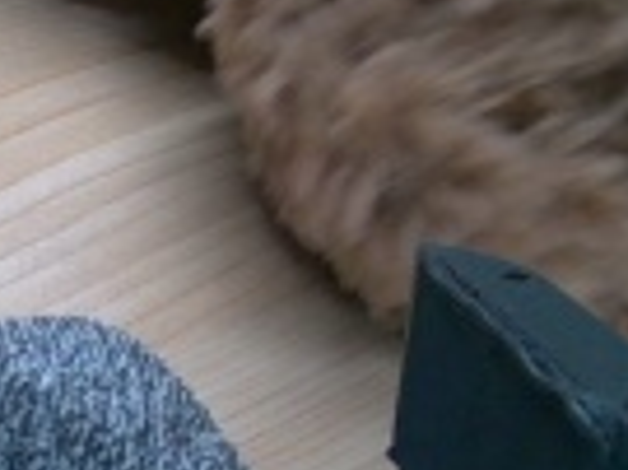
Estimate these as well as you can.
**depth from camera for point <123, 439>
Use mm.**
151 mm.

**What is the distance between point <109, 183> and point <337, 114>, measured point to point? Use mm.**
51 mm.

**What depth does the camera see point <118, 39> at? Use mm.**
250 mm.

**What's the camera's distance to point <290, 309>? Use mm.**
210 mm.

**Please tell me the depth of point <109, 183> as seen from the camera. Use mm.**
215 mm.

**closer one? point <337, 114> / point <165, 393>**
Point <165, 393>.

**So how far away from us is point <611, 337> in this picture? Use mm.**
96 mm.

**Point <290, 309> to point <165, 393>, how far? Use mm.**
52 mm.

